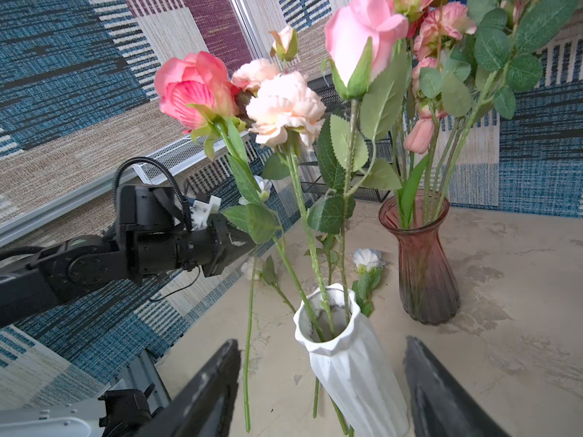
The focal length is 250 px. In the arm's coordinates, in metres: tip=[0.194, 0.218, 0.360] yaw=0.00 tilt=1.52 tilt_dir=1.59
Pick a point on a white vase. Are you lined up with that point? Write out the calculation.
White vase: at (352, 369)
Going straight down, the gripper lands: below the image
Gap right in the image ≈ -0.022 m
Gap up in the image ≈ 0.080 m
Image right, in the arm's axes = (cos(yaw), sin(yaw)) = (cos(0.00), sin(0.00)) = (1.000, 0.000)
Image up, in the arm's axes = (-sin(yaw), cos(yaw)) = (0.000, 1.000)
Move = gap right * image right + gap up * image up = -0.022 * (1.000, 0.000) + 0.080 * (0.000, 1.000) = (-0.022, 0.080) m
New position = tip + move = (0.194, 0.218) + (-0.022, 0.080) = (0.172, 0.298) m
Distance to move = sqrt((-0.022)^2 + 0.080^2) = 0.083 m
Lined up (within 0.02 m)? 0.083 >= 0.02, so no
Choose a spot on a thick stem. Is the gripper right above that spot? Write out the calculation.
Thick stem: at (291, 153)
Going straight down, the gripper lands: below the image
Gap right in the image ≈ -0.019 m
Gap up in the image ≈ 0.186 m
Image right, in the arm's axes = (cos(yaw), sin(yaw)) = (cos(0.00), sin(0.00)) = (1.000, 0.000)
Image up, in the arm's axes = (-sin(yaw), cos(yaw)) = (0.000, 1.000)
Move = gap right * image right + gap up * image up = -0.019 * (1.000, 0.000) + 0.186 * (0.000, 1.000) = (-0.019, 0.186) m
New position = tip + move = (0.194, 0.218) + (-0.019, 0.186) = (0.175, 0.404) m
Distance to move = sqrt((-0.019)^2 + 0.186^2) = 0.187 m
Lined up (within 0.02 m)? 0.187 >= 0.02, so no
